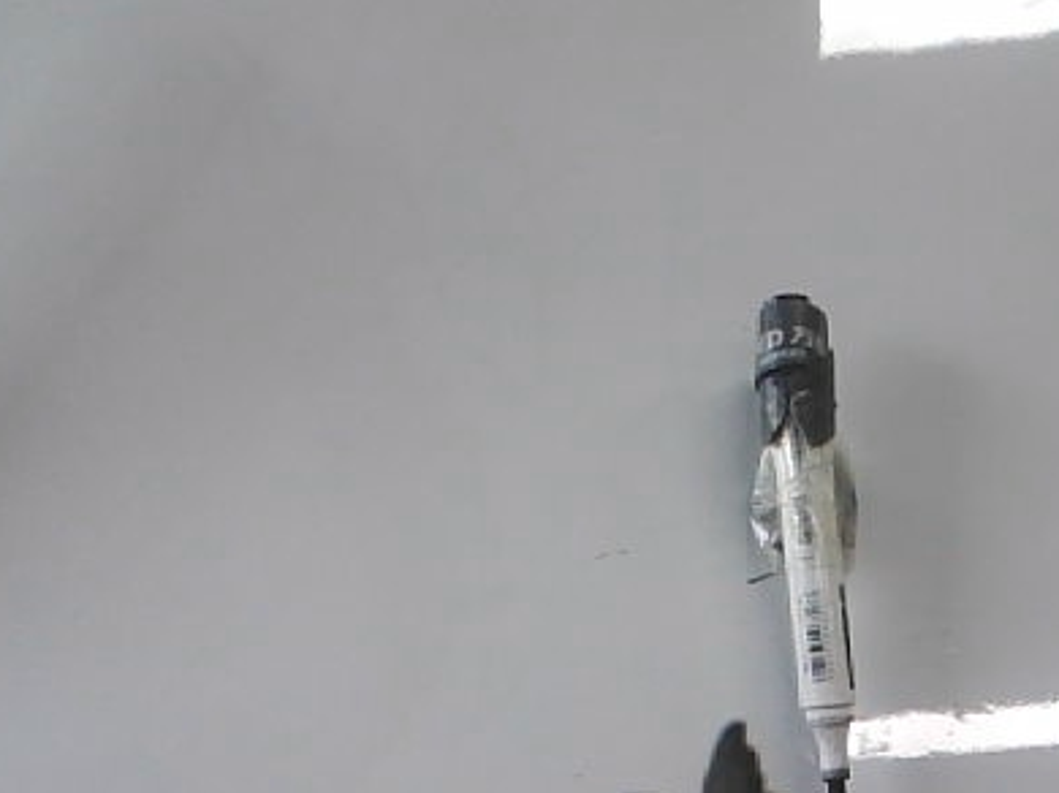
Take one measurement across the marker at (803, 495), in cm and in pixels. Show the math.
Physical span ≈ 11.2 cm
Endpoints: (803, 294), (803, 712)
Span in the image = 712 − 294 = 418 px
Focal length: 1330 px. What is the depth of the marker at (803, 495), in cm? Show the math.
Depth = focal length × physical span ÷ span in the image = 1330 × 11.2 ÷ 418 = 35.6 cm
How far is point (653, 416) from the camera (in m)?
0.385
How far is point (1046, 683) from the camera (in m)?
0.367
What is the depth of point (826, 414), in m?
0.358
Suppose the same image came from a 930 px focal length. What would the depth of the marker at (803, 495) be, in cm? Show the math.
Depth = focal length × physical span ÷ span in the image = 930 × 11.2 ÷ 418 = 24.9 cm
